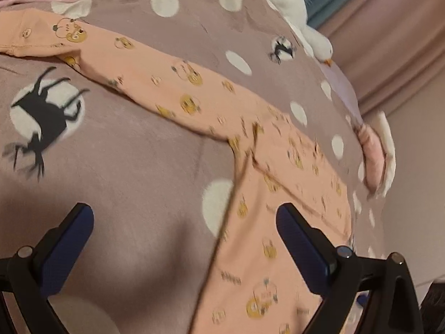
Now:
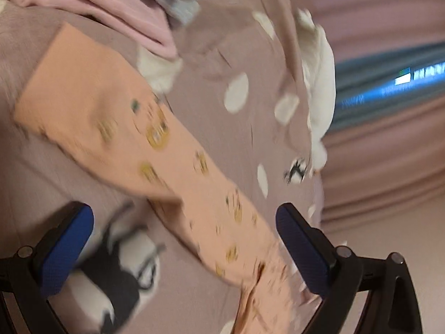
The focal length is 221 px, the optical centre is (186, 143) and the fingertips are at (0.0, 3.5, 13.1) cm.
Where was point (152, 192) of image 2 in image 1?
[61, 50]
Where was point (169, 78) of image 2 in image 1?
[84, 9]
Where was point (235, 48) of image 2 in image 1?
out of view
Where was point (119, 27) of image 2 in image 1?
out of view
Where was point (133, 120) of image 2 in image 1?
[54, 33]
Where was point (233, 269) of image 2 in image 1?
[199, 120]
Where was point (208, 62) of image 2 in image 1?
out of view
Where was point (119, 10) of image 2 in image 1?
out of view
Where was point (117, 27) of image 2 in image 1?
[33, 0]
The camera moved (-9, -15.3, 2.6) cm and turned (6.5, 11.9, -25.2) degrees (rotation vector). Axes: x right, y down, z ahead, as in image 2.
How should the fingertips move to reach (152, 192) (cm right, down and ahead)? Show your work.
Same point in image 1: (61, 50)
Lens distortion: too large to triangulate
Depth ≈ 13.9 cm
Right of the camera = (x - centre x) * depth / focal length = (152 - 186) * 13.9 / 221 = -2.1 cm
Down from the camera = (y - centre y) * depth / focal length = (192 - 143) * 13.9 / 221 = 3.1 cm
From the fingertips = (right, down, depth) - fingertips = (-2.1, 3.1, 13.9) - (0.0, 3.5, 13.1) = (-2.1, -0.4, 0.8) cm
Would closing now pinch that exact spot? maybe
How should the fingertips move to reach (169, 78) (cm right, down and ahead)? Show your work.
Same point in image 1: (84, 9)
Lens distortion: too large to triangulate
Depth ≈ 21.4 cm
Right of the camera ≈ -1.7 cm
Down from the camera ≈ -6.5 cm
From the fingertips = (right, down, depth) - fingertips = (-1.7, -6.5, 21.4) - (0.0, 3.5, 13.1) = (-1.7, -10.0, 8.3) cm
Would closing now pinch that exact spot? no
